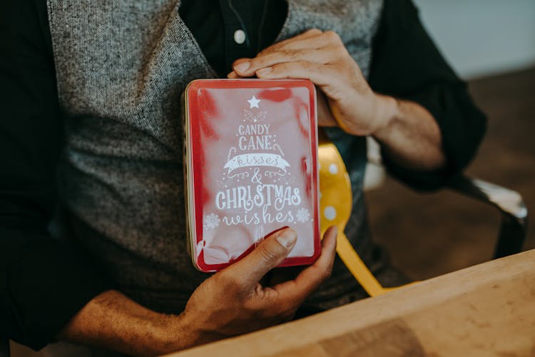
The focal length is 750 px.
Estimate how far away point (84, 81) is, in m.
0.833
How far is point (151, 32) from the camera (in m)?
0.847
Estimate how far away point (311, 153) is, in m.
0.794
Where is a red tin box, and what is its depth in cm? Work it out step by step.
Pixel: (250, 168)
Endpoints: (247, 253), (252, 79)
Apparent size = √((252 - 247)² + (253 - 79)²) = 174 px
Physical size ≈ 18.0 cm
Depth = focal length × physical size / apparent size = 750 × 18.0 / 174 = 77.6 cm
